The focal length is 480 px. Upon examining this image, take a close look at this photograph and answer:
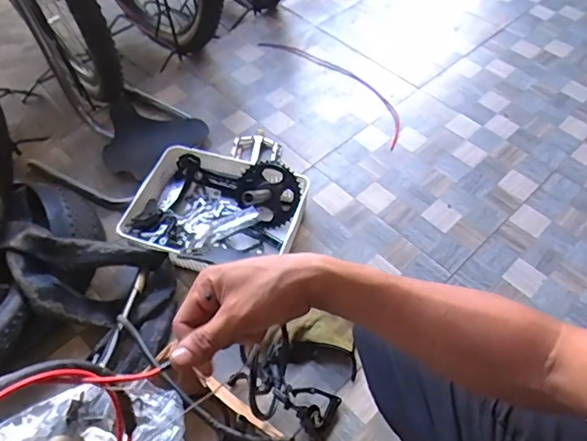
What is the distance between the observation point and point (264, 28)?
1436 millimetres

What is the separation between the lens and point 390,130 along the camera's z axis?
1.182 metres

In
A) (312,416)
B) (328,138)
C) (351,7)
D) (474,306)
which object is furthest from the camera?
(351,7)

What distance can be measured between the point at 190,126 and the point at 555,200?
86.7 cm

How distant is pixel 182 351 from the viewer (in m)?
0.375

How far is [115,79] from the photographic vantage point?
111.1 centimetres

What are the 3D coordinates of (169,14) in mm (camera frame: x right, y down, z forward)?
(-351, -582, 1360)

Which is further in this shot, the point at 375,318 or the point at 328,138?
the point at 328,138

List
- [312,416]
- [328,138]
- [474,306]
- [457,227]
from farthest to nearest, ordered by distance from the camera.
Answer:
[328,138], [457,227], [312,416], [474,306]

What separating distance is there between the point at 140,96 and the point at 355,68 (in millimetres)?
583

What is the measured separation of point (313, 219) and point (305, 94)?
1.337 feet

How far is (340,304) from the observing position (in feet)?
1.384

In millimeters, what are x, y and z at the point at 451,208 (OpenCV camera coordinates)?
(345, -27, 1046)

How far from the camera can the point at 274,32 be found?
56.24 inches

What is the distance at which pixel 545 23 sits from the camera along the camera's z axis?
4.766ft

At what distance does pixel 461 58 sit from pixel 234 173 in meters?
0.757

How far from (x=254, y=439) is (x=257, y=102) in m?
0.833

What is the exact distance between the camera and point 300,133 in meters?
1.178

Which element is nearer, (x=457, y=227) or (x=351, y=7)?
(x=457, y=227)

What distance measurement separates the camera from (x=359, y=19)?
4.754 ft

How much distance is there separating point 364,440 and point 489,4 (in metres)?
1.344

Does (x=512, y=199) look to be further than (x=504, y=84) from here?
No

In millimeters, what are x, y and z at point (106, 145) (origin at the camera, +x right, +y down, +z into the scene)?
(-448, -181, 1165)
